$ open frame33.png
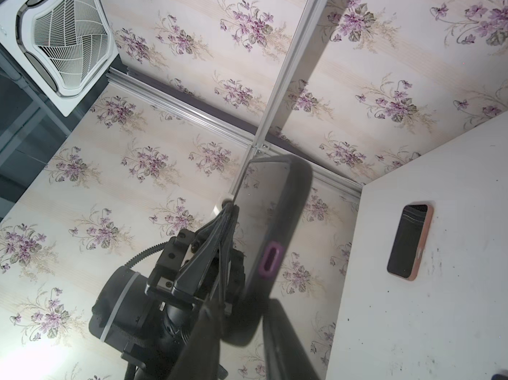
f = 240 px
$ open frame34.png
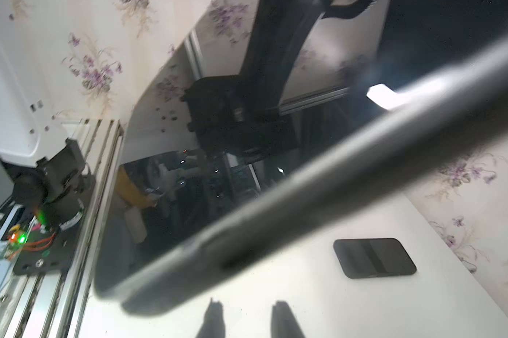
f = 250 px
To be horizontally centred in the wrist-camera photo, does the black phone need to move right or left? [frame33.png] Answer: left
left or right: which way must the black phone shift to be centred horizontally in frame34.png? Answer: left
